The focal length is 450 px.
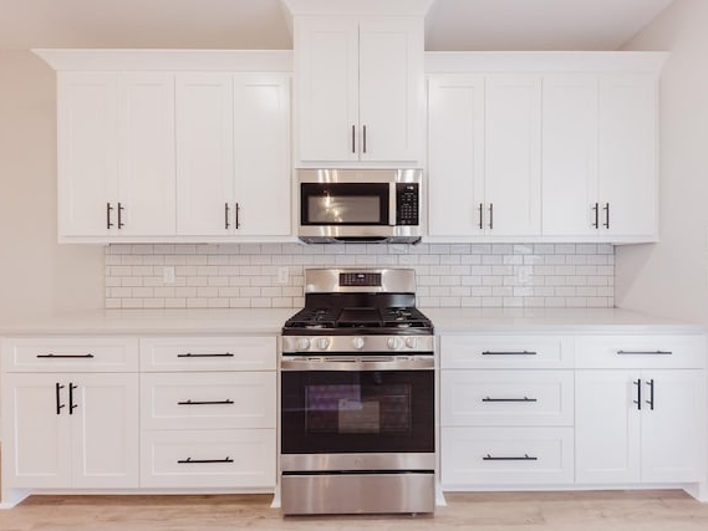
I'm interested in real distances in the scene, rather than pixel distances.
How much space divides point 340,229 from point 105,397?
1505mm

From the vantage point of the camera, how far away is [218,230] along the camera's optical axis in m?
2.68

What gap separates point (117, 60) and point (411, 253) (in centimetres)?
213

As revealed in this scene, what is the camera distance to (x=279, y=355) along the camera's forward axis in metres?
2.30

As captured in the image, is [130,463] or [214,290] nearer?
[130,463]

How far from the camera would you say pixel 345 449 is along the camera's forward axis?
7.20 feet

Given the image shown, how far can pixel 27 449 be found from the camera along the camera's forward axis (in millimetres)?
2317

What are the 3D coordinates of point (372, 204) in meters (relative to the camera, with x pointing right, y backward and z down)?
(0.11, -2.56, -0.35)

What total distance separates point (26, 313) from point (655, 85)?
4.36 metres

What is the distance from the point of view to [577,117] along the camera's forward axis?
104 inches

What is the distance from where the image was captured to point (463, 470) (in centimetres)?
232

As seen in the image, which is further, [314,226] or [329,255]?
[329,255]

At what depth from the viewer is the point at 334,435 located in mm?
2198

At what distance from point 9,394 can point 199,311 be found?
105cm

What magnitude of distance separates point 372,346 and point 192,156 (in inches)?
61.2

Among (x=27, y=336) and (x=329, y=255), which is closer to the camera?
(x=27, y=336)

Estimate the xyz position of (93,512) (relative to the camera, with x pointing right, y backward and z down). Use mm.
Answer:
(-1321, -2300, 1260)

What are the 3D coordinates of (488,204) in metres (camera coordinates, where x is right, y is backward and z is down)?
(0.81, -2.67, -0.37)

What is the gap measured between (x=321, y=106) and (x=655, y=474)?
2681mm

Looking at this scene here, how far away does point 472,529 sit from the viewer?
2.13 meters

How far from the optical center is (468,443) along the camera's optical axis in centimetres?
232
